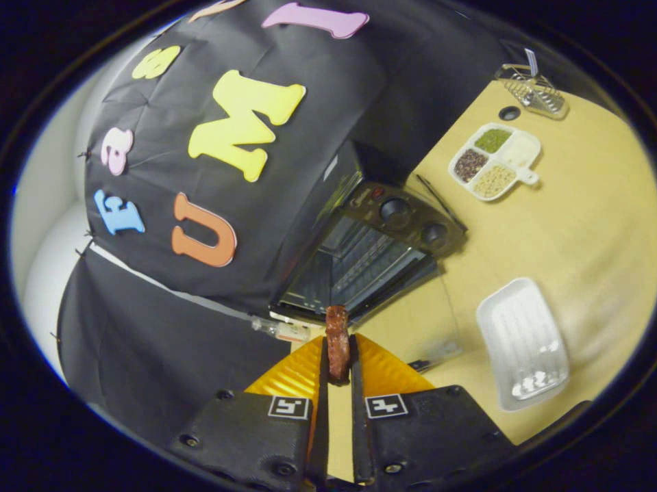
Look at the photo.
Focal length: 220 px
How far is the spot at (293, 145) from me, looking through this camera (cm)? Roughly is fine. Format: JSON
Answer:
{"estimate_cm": 54}
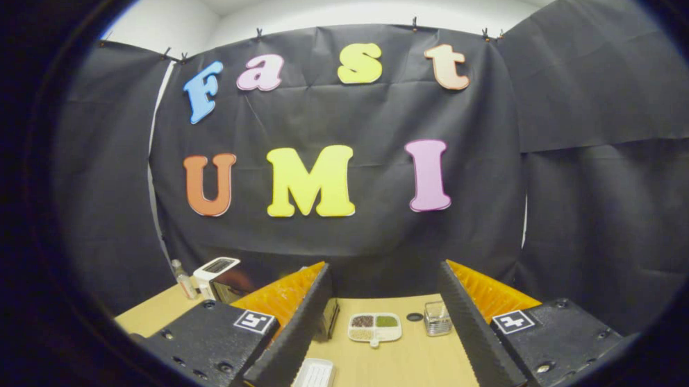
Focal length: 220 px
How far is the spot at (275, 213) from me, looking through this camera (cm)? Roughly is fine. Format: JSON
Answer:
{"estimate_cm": 87}
